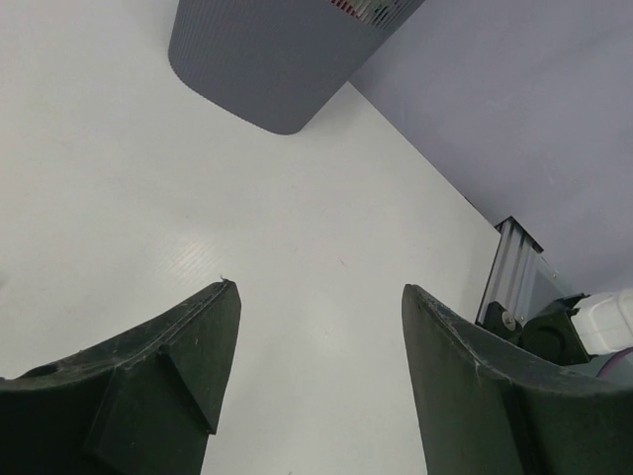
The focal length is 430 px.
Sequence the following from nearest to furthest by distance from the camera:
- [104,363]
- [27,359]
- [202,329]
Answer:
[104,363] < [202,329] < [27,359]

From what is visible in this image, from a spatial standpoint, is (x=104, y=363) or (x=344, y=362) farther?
(x=344, y=362)

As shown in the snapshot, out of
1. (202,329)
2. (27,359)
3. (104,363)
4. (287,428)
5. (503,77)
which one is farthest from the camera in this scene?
(503,77)

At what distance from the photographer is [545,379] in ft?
0.216

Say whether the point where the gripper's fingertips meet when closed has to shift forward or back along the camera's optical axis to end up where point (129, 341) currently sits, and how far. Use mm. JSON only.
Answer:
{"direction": "back", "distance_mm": 58}

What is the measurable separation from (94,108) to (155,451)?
0.453 m

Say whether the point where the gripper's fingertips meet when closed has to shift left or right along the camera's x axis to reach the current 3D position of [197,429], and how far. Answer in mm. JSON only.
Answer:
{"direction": "left", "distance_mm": 31}

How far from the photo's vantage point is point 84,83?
18.01 inches

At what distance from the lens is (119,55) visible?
0.495 meters

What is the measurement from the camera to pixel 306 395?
17.03 inches

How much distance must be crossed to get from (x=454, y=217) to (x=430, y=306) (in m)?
0.621

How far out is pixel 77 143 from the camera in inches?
16.74

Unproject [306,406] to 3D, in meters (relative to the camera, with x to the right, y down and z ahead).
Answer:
(-0.010, 0.169, 0.427)

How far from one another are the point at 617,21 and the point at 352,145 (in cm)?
38.1

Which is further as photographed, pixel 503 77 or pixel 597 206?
pixel 597 206

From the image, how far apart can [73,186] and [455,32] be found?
55.3cm

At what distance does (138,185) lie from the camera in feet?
1.442

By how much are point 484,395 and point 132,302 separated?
374 mm

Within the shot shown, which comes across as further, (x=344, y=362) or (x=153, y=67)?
(x=153, y=67)

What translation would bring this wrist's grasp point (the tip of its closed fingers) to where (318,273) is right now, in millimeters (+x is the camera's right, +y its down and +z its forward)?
(3, 24, 357)

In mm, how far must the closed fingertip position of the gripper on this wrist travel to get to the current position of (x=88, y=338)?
287

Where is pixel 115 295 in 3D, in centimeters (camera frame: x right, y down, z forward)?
(-17.7, 5.1, 38.2)

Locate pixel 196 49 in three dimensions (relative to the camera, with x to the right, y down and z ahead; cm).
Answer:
(-13.4, -21.0, 48.6)

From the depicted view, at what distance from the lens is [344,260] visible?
537 mm

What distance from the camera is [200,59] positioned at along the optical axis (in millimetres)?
493

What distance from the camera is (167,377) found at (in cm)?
9.0
